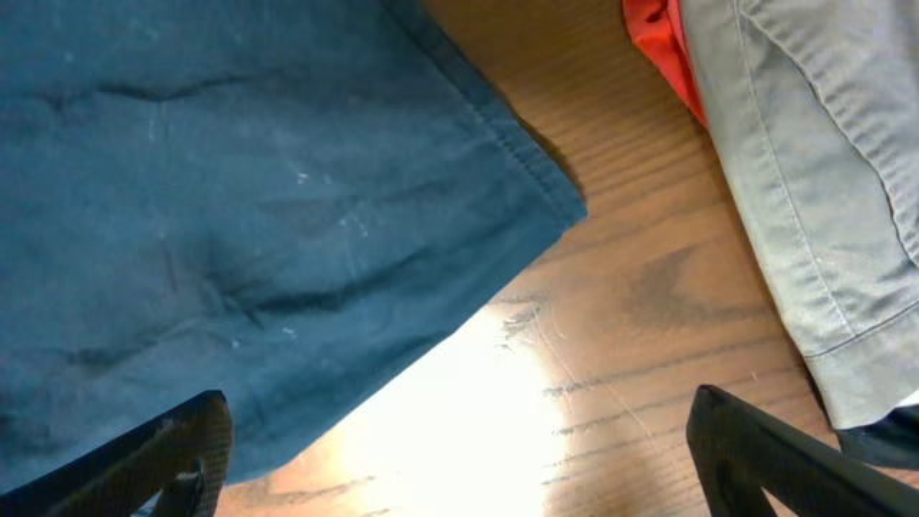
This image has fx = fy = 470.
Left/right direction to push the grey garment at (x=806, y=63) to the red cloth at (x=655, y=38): left.
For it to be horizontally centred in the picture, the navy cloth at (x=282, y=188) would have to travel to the right.
